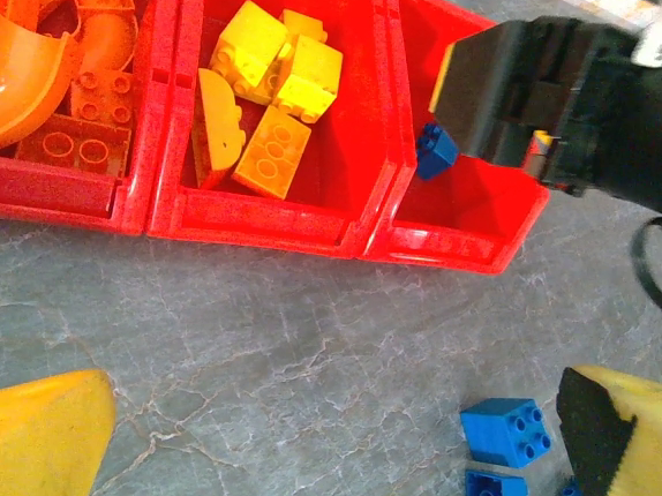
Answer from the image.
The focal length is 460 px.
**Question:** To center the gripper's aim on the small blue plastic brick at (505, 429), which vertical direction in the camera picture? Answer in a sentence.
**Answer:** Camera frame says down.

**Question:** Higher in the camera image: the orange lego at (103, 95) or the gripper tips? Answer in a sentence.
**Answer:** In the camera image, the orange lego at (103, 95) appears higher than the gripper tips.

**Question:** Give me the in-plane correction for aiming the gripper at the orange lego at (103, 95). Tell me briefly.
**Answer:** Approximately 4.8 in to the left and 1.1 in up.

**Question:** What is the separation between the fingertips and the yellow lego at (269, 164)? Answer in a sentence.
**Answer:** I estimate 7.5 in.

